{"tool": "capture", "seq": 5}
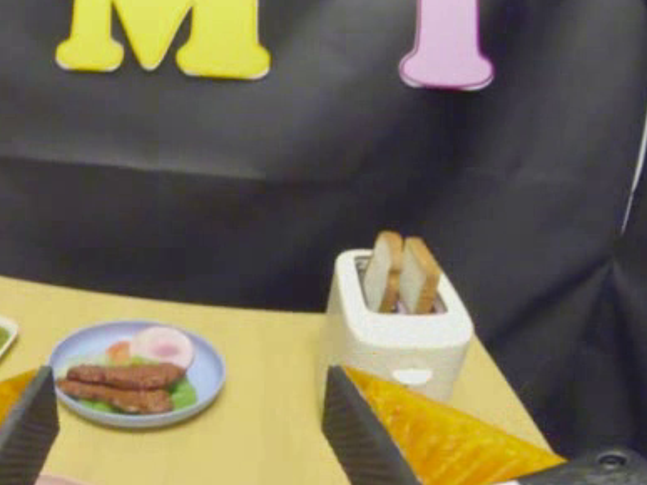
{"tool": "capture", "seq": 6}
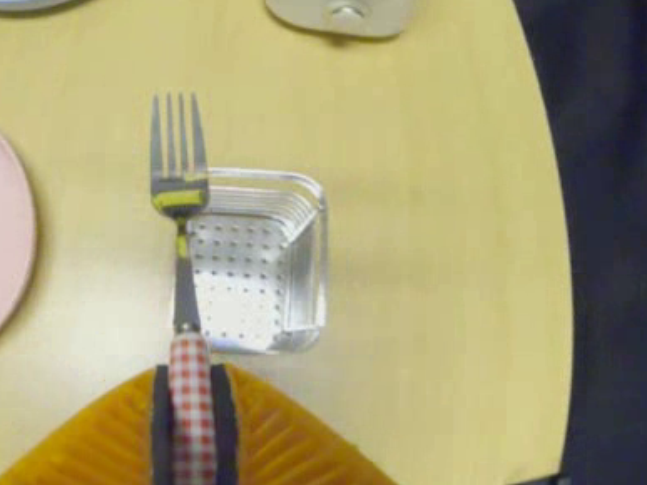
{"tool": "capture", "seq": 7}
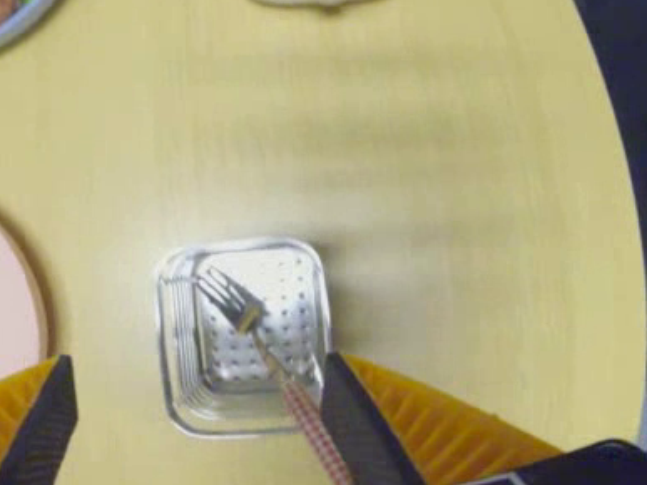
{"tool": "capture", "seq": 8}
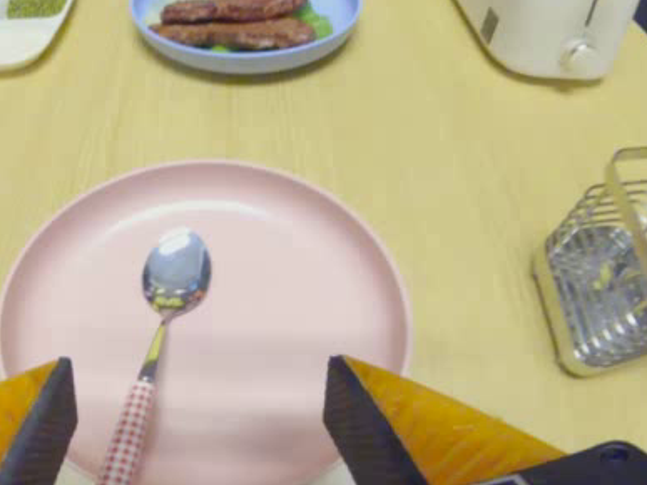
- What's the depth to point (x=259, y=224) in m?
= 0.306
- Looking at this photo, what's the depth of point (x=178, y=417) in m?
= 0.236
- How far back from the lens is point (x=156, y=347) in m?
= 0.253
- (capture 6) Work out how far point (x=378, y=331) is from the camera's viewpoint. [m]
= 0.361
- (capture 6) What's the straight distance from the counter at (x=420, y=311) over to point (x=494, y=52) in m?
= 0.271
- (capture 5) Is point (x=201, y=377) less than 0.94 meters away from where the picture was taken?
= yes
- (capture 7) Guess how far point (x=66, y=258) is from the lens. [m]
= 0.321
